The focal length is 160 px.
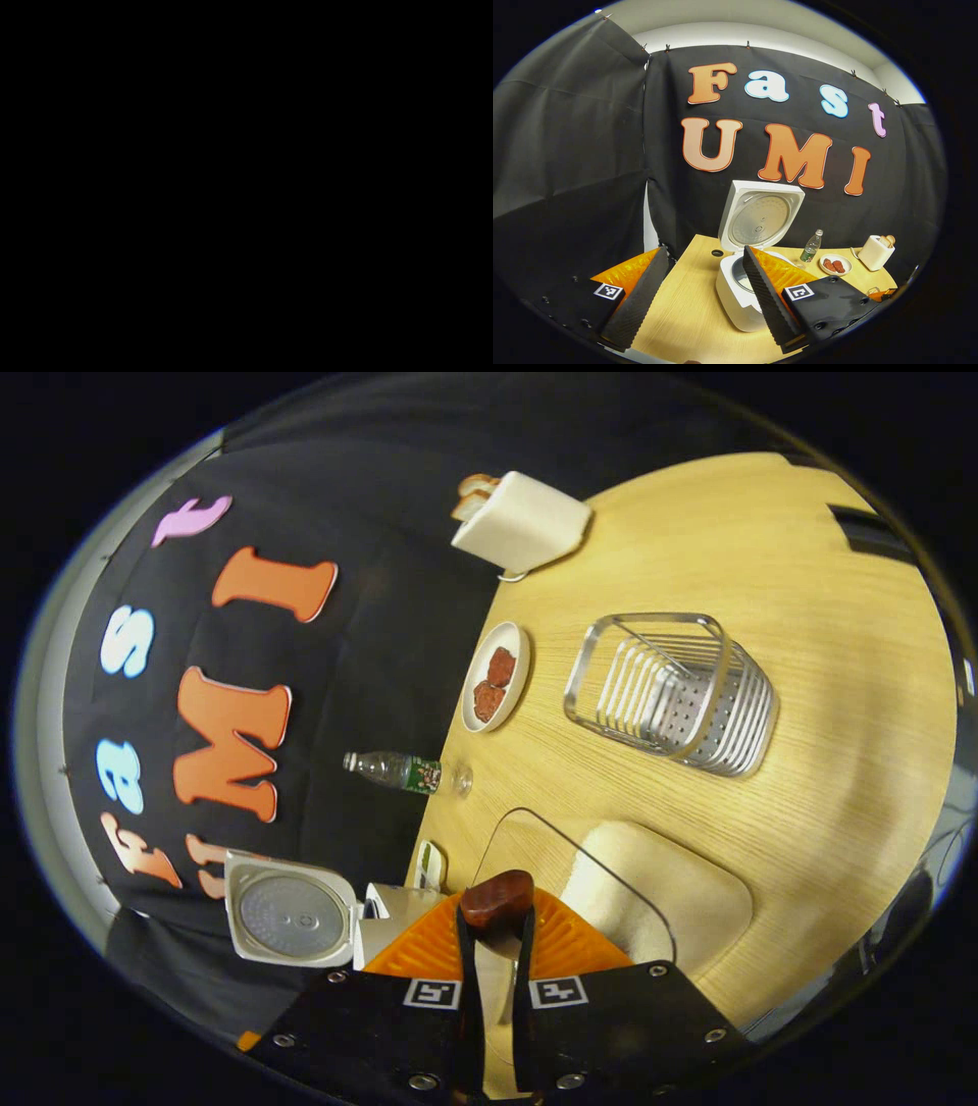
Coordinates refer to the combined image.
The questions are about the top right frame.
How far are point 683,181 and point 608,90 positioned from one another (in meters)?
0.70

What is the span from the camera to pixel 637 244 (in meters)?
0.84

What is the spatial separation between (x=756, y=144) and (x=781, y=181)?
0.24 metres

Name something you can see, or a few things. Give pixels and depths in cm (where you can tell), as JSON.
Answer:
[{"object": "clear plastic bottle", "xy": [810, 247]}, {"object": "pale wooden table", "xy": [693, 313]}, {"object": "white toaster", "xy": [875, 252]}, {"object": "white rice cooker", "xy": [734, 298], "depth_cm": 29.5}, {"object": "small white plate", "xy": [835, 265]}]

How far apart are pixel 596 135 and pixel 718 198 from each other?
700 mm

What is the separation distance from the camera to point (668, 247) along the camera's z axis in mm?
1026

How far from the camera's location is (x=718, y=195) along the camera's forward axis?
873 millimetres

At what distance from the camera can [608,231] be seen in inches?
21.79

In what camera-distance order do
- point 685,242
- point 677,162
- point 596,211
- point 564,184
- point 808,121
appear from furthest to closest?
point 685,242
point 677,162
point 808,121
point 596,211
point 564,184

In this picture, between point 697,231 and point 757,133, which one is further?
point 697,231

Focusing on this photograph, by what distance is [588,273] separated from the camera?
37.0 centimetres

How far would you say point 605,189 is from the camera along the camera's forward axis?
514 mm

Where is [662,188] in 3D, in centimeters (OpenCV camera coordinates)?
(-45.1, 4.5, 92.8)

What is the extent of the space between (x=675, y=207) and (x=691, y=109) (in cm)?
70.3

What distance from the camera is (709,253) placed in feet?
2.28

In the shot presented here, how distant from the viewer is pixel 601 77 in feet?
1.20

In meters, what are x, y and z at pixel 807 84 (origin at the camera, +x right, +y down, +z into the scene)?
(0.438, -0.596, 0.682)

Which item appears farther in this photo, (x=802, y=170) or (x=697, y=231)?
(x=697, y=231)
